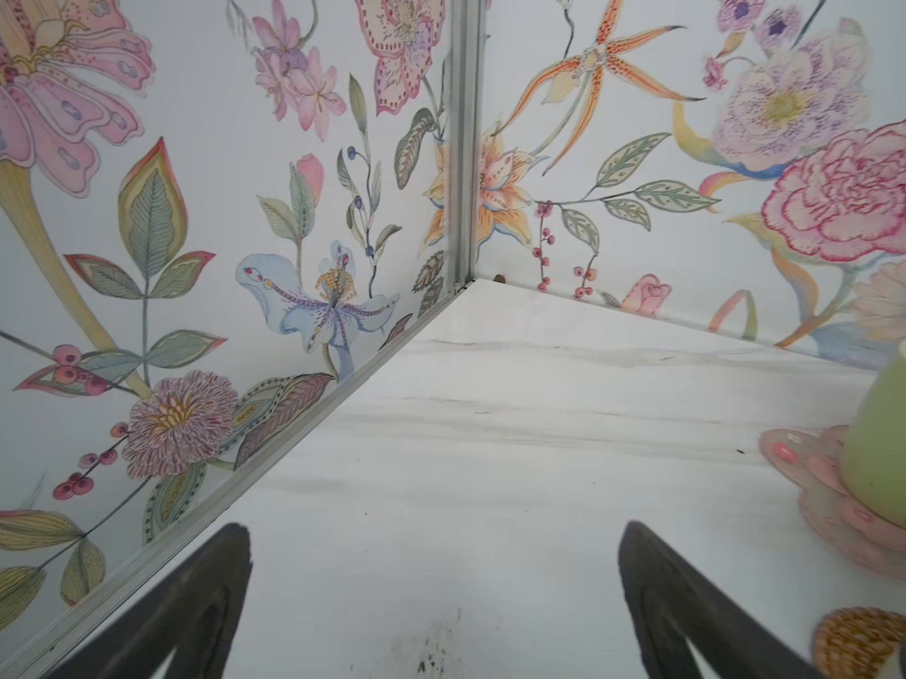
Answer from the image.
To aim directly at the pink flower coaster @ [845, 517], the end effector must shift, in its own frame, down.
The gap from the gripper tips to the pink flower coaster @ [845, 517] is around 34.1 cm.
